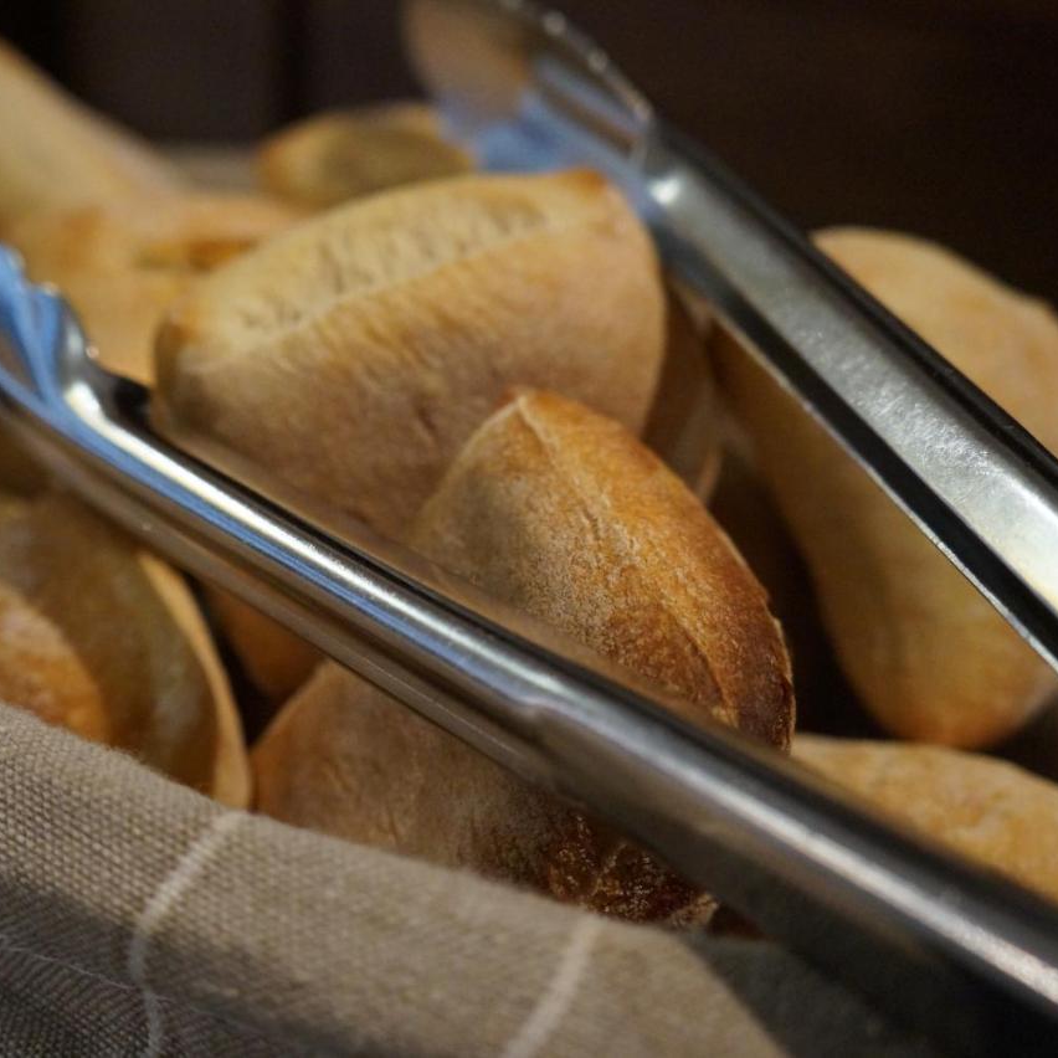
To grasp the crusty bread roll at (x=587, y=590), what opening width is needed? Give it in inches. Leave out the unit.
2.8
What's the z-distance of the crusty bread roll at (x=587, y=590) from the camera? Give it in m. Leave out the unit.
0.312
